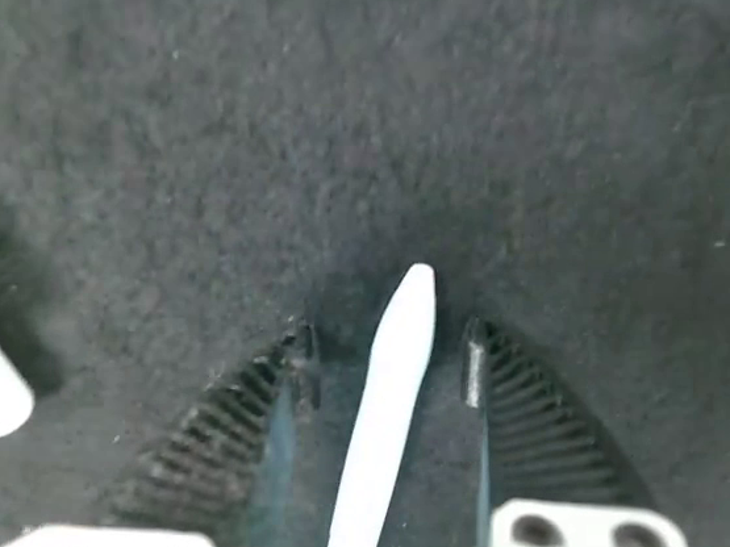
Relative to the camera, the pale pen located at x=378, y=443 sits at a depth of 12.7cm.
Relative to the camera, the surface at x=116, y=171 sits at a depth of 10.8cm.
Relative to the camera, the surface at x=342, y=78 sits at a depth of 10.1cm.
Relative to the camera, the surface at x=620, y=523 sits at a depth of 7.7cm.
Relative to the camera, the surface at x=583, y=339 sits at a depth of 12.2cm.
Relative to the camera, the surface at x=462, y=521 sits at a depth of 14.3cm.
